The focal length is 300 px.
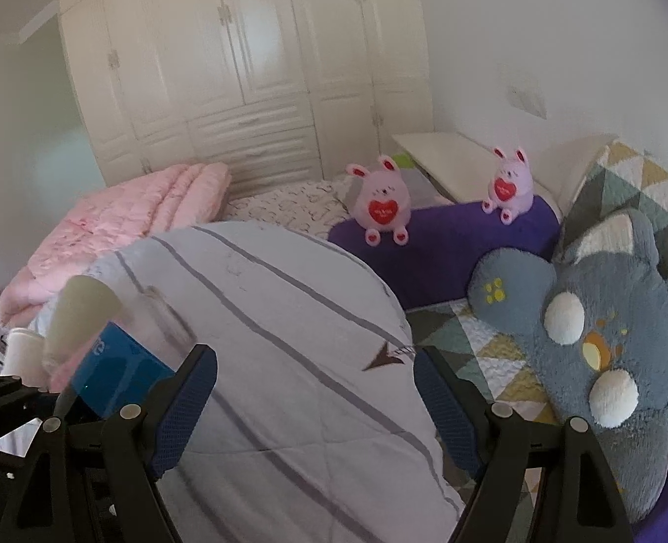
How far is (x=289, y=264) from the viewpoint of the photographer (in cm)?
32.5

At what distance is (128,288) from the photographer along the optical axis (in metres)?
0.33

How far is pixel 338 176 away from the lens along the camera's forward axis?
1947 millimetres

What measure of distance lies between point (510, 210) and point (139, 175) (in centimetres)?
215.8

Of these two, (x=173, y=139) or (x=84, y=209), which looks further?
(x=173, y=139)

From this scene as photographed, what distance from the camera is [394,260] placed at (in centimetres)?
59.2

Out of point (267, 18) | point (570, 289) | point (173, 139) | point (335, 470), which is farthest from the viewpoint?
point (173, 139)

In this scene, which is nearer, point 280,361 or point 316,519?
point 316,519

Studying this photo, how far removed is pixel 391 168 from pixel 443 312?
337mm

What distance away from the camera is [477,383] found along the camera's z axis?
0.52 meters

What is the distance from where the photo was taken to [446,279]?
0.63 meters

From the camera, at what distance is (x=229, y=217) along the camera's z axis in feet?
4.54

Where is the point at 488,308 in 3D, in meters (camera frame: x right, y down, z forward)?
(0.323, 0.076, 0.572)

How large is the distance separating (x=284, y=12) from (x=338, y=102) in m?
0.68

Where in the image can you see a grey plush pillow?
(615, 352)

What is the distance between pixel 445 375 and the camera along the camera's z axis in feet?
0.30

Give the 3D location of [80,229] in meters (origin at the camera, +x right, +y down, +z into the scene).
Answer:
(-1.085, -0.184, 0.965)

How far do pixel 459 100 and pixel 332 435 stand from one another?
1.69 m
